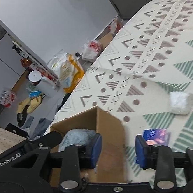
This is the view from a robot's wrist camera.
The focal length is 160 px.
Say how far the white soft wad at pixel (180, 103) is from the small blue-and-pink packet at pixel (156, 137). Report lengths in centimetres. 7.6
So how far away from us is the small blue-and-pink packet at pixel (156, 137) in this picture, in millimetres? 270
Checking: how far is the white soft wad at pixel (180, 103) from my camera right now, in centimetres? 26.9
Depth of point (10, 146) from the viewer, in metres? 0.716
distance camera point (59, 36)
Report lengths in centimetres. 131.6
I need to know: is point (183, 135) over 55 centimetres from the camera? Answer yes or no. no
